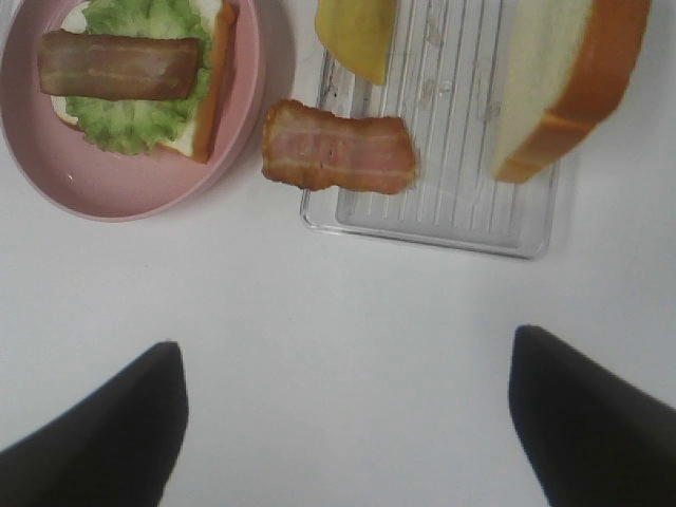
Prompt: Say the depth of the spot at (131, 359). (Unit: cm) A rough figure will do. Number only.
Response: 37

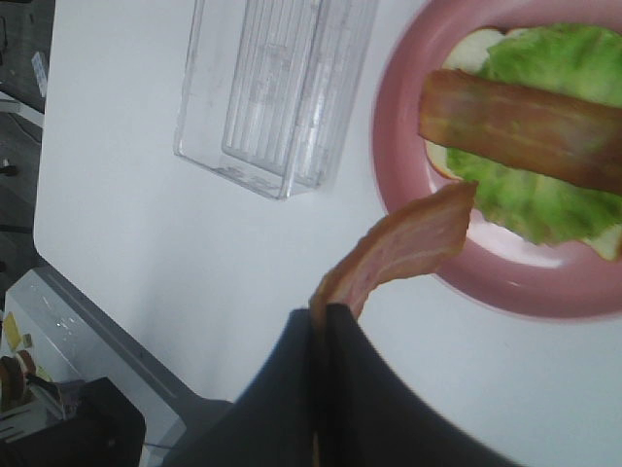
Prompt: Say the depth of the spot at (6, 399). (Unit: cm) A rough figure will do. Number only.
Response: 128

